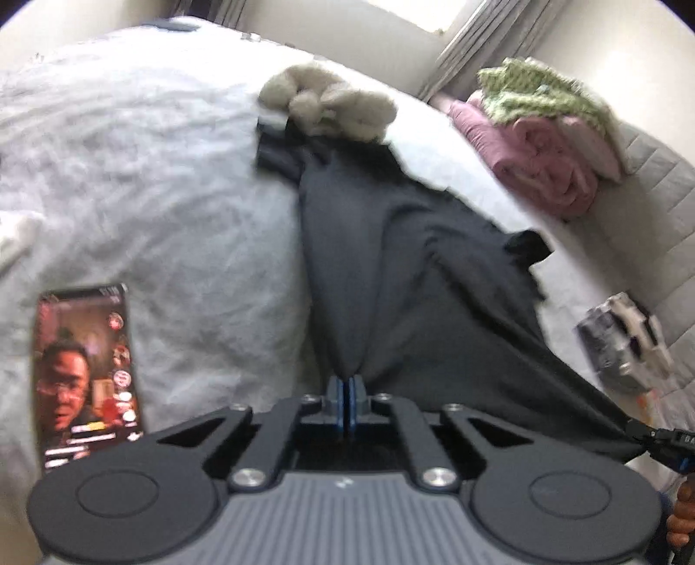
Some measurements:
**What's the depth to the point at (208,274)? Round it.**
25 cm.

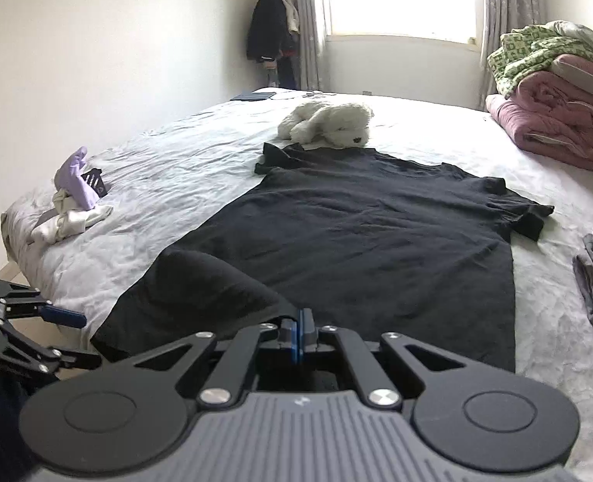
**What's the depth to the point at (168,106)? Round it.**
185 cm.

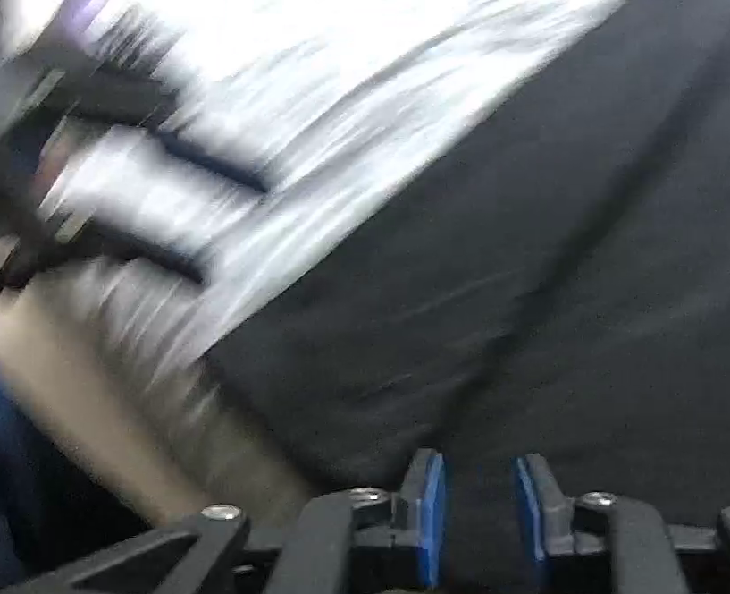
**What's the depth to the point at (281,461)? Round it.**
25 cm.

